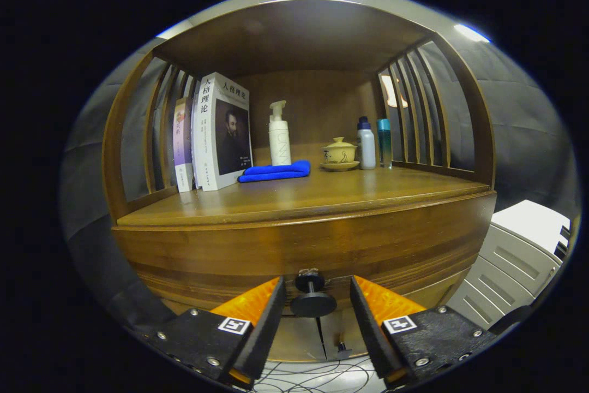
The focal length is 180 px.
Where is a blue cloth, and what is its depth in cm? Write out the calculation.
Pixel: (259, 173)
Edges: (239, 176), (310, 167)
Size in the image = sqrt((310 - 239)**2 + (176 - 167)**2) = 72 px
True size ~ 14.0 cm
Depth = focal length * true size / size in the image = 180 * 14.0 / 72 = 35.0 cm
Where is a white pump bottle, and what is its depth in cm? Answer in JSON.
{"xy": [278, 134], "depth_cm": 35.0}
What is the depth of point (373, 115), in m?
0.459
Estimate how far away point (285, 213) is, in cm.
14.0
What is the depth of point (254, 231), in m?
0.133
